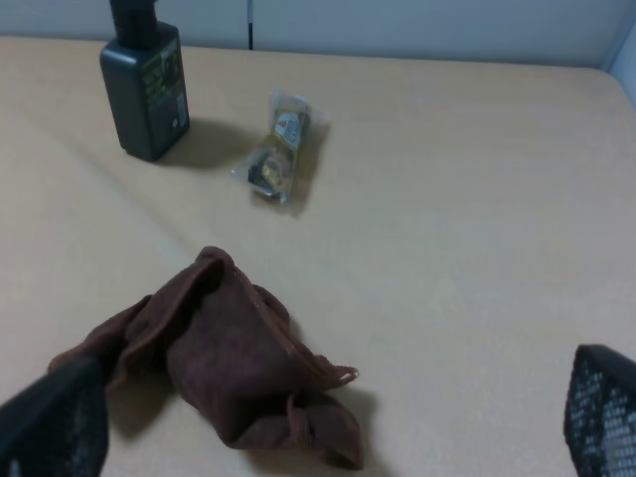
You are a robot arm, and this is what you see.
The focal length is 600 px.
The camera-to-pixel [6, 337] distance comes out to 417 millimetres.
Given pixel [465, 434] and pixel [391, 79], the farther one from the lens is pixel [391, 79].
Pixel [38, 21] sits 638 millimetres from the camera.
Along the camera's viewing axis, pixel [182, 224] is 494 millimetres out.
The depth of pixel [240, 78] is 627 millimetres.
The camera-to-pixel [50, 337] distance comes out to 419 millimetres.
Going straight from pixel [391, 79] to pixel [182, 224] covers 291 millimetres.
